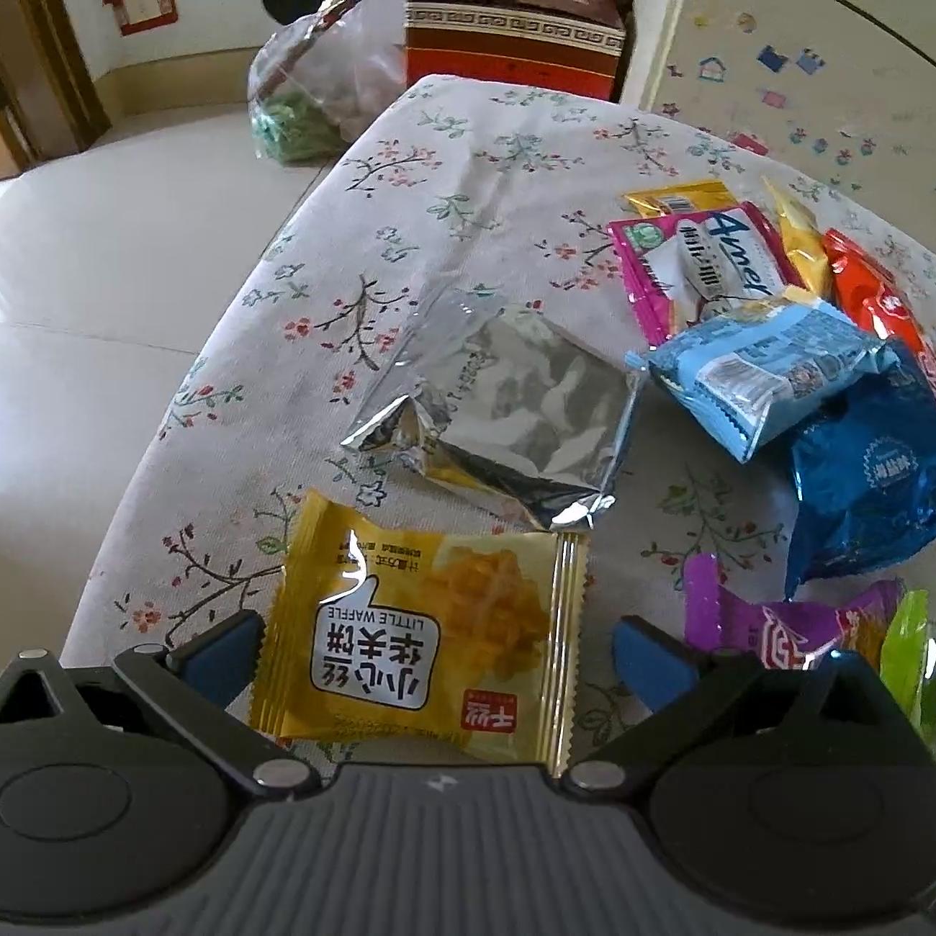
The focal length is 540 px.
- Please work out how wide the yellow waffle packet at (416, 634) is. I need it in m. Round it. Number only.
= 0.05
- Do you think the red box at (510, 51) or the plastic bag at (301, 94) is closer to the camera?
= red box
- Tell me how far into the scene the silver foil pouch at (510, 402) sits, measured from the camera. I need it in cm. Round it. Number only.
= 15
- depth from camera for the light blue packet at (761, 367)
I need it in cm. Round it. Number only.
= 14
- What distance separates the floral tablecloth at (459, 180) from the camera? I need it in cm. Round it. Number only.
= 23
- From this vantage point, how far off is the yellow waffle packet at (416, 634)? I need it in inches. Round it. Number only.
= 5
